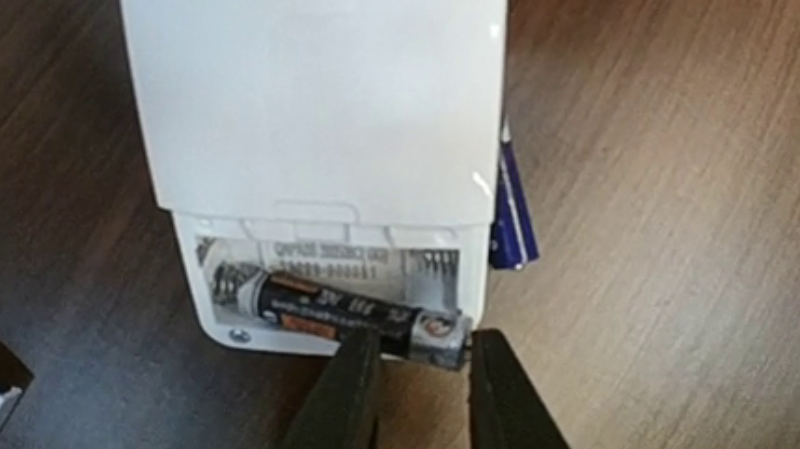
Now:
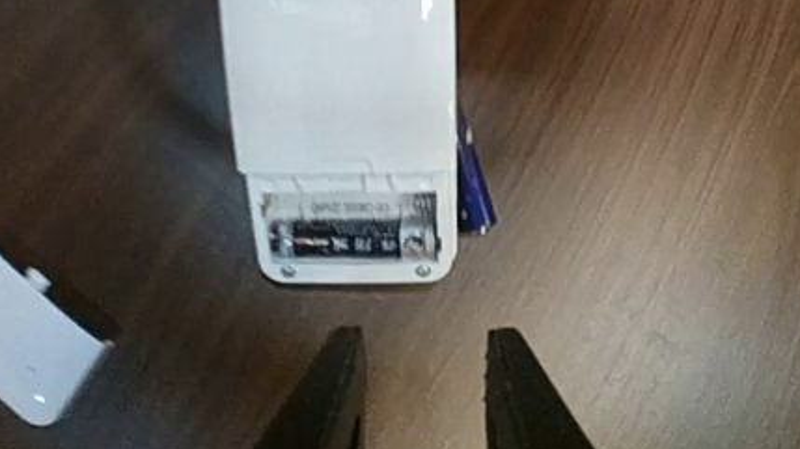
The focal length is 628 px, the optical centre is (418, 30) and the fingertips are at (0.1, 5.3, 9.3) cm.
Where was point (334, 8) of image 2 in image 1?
out of view
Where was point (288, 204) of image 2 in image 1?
[238, 245]
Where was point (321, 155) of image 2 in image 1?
[281, 192]
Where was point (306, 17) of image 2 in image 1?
out of view
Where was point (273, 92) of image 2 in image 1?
[200, 87]
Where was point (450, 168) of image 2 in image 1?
[483, 215]
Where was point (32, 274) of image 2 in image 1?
out of view
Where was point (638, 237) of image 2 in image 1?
[718, 267]
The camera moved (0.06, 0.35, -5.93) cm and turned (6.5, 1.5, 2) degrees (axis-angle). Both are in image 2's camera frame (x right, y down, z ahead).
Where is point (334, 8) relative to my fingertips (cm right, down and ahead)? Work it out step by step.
In image 1: out of view, so can't triangulate
Estimated depth ≈ 13.9 cm
Right of the camera = (x − centre x) × depth ÷ focal length = (334 − 418) × 13.9 ÷ 628 = -1.9 cm
Down from the camera = (y − centre y) × depth ÷ focal length = (8 − 30) × 13.9 ÷ 628 = -0.5 cm
Offset = (right, down, depth) − fingertips = (-1.9, -0.5, 13.9) − (0.1, 5.3, 9.3) = (-2.0, -5.8, 4.6) cm
Would closing now pinch that exact spot? no
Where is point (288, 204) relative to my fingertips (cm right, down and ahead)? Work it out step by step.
In image 1: (238, 245)
Lens distortion: large, but it mostly cancels out here
Corrected for the turn = (238, 245) rotated by (-6.5, -1.5, -2) degrees = (220, 337)
Parallax in y = 337 − 204 = 133 px
Pixels from centre = 337 − 30 = 307 px
Depth = (focal length × move down − pixels from centre × move ahead) ÷ parallax = (628 × 0.35 − 307 × (-5.93)) ÷ 133 = (219.8 − (-1820.51)) ÷ 133 = 2040.31 ÷ 133 = 15.3 cm
Right of the camera ≈ -3.3 cm
Down from the camera ≈ 4.4 cm
Offset = (right, down, depth) − fingertips = (-3.3, 4.4, 15.3) − (0.1, 5.3, 9.3) = (-3.4, -0.9, 6.0) cm
Would closing now pinch that exact spot? no
